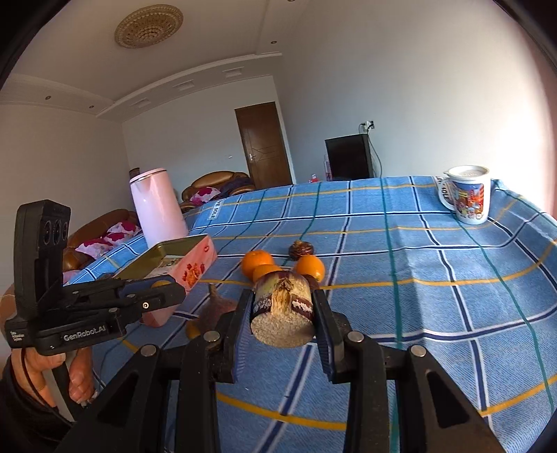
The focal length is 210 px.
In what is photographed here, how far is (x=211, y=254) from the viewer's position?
14.82 inches

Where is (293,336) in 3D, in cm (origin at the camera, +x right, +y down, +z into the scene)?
(0.6, 4.8, 9.9)

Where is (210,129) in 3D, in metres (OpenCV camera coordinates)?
(-1.462, -2.284, 3.831)

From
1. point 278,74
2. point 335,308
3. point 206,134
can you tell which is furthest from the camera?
point 206,134

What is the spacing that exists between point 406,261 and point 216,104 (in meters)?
4.717

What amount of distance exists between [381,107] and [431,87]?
0.557m

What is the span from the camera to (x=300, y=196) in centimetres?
52.2

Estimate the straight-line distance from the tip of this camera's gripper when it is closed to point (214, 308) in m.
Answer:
0.085

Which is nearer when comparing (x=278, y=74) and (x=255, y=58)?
(x=255, y=58)

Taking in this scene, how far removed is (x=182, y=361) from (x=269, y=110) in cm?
486.5

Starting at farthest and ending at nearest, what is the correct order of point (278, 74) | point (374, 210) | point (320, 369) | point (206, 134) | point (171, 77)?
point (206, 134)
point (278, 74)
point (171, 77)
point (374, 210)
point (320, 369)

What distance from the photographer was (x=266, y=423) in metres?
0.110

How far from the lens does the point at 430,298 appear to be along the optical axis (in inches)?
6.86

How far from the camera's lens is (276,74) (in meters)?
3.419

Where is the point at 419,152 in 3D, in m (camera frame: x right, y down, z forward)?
(0.914, -0.576, 1.111)

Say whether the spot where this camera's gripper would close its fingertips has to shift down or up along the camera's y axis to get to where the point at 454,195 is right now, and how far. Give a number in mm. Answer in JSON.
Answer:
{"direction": "up", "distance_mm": 121}

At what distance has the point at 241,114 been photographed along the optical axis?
3.916m

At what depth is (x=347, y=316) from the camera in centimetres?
19.4

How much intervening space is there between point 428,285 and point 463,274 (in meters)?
0.061

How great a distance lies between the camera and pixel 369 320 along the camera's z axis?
0.179m

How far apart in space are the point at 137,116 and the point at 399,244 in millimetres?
5218

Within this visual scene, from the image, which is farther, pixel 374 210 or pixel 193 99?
pixel 193 99

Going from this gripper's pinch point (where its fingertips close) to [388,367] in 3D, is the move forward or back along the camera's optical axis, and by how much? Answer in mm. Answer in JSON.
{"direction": "back", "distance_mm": 67}

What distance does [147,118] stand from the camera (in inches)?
132.84

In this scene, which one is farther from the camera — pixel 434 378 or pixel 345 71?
pixel 345 71

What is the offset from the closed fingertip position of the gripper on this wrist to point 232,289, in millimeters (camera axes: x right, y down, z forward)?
(-67, 31, 151)

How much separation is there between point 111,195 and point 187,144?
6.077 ft
